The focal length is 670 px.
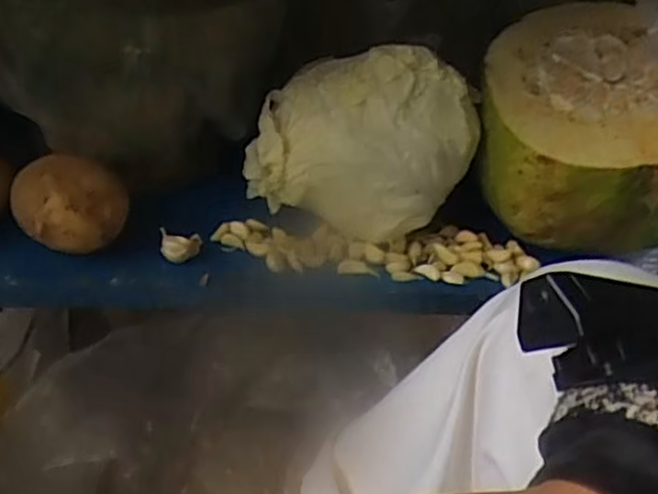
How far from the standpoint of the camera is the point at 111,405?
0.60m

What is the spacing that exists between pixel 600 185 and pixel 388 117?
0.510 feet

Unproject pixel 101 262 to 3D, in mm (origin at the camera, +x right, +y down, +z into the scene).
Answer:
(-165, 11, 477)

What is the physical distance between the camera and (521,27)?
55.1 centimetres

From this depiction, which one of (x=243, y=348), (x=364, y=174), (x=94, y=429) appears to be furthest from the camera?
(x=243, y=348)

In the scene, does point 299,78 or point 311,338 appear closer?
point 299,78

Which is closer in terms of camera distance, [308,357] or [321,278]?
[321,278]

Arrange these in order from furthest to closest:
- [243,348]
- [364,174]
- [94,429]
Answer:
[243,348], [94,429], [364,174]

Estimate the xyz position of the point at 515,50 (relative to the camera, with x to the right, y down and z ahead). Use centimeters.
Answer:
(14.7, -15.6, 53.7)

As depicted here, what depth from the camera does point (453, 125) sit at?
497 mm

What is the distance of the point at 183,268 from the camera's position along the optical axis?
0.49 m

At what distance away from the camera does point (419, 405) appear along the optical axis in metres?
0.46

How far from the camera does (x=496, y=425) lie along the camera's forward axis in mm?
380

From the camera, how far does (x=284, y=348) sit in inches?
24.88

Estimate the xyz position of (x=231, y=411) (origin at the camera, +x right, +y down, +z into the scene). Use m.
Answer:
(-0.092, 0.156, 0.630)

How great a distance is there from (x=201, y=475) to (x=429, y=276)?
27.6cm

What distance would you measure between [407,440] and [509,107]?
0.828 feet

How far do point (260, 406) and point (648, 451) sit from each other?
1.460 feet

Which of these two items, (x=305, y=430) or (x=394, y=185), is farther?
(x=305, y=430)

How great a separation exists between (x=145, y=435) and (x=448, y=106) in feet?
1.25

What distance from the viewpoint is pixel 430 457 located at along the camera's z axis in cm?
44.6

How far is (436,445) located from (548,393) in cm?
10.6

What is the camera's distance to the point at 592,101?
1.660 feet
